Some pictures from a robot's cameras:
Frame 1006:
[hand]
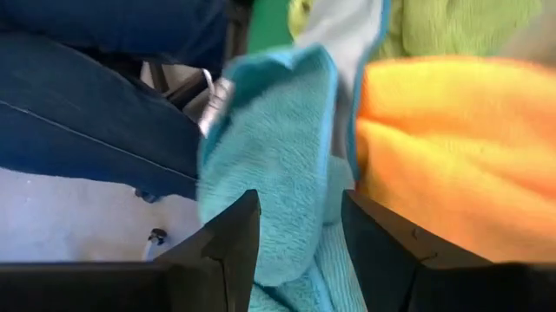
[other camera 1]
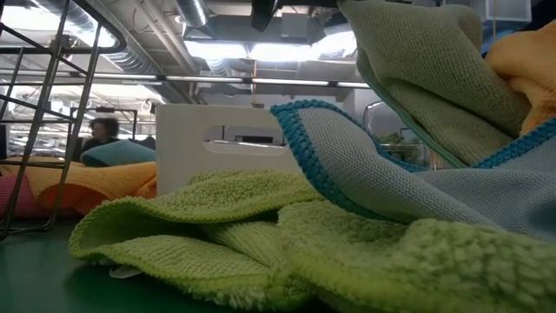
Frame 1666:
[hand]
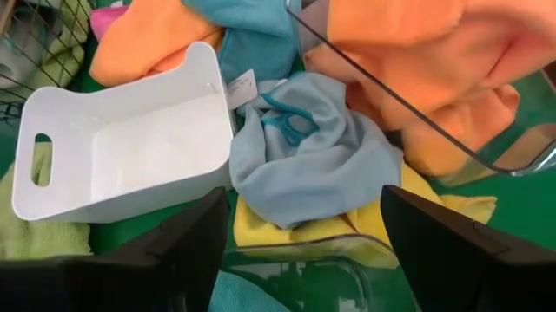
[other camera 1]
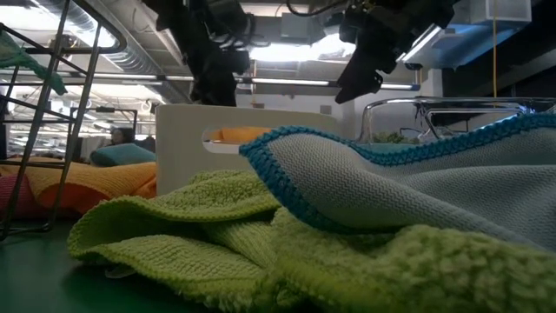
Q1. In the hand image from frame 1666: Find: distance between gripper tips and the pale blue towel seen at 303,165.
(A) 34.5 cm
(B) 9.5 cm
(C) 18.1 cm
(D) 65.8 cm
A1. (B) 9.5 cm

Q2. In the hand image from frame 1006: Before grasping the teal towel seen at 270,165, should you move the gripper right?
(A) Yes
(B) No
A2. (B) No

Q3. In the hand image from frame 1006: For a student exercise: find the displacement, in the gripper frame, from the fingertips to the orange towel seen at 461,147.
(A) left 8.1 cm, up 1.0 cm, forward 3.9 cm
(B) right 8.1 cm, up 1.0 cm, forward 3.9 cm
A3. (B) right 8.1 cm, up 1.0 cm, forward 3.9 cm

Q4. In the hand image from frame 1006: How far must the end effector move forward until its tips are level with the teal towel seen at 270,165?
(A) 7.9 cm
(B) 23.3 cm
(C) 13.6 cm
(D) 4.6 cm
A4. (D) 4.6 cm

